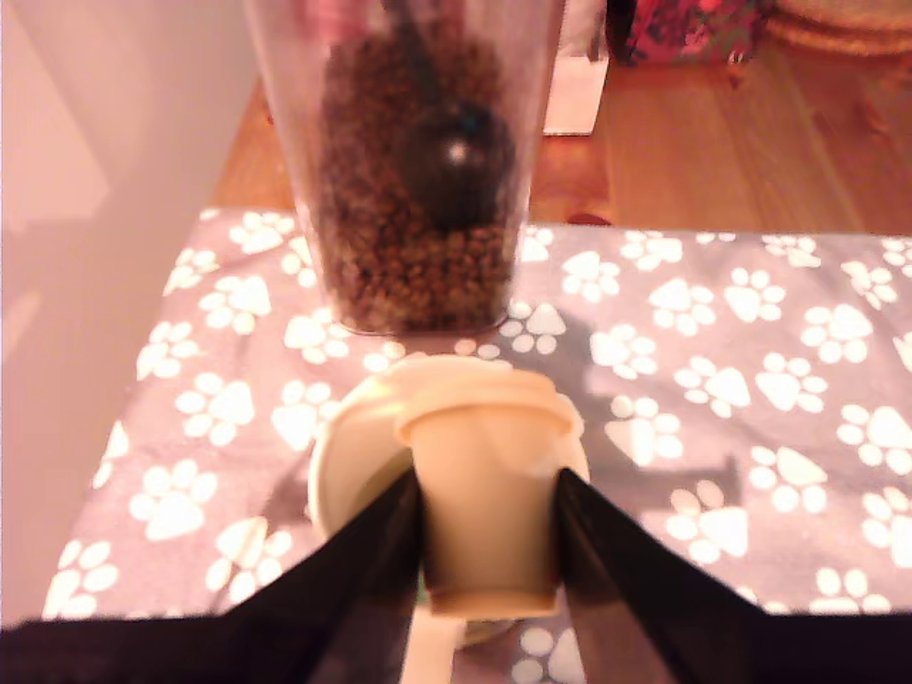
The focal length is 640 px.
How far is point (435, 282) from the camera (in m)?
0.28
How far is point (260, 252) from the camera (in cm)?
33.8
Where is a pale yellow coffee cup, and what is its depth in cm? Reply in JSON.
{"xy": [482, 435], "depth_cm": 11.4}
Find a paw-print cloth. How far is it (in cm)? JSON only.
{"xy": [733, 366], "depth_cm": 30.5}
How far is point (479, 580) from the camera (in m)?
0.11
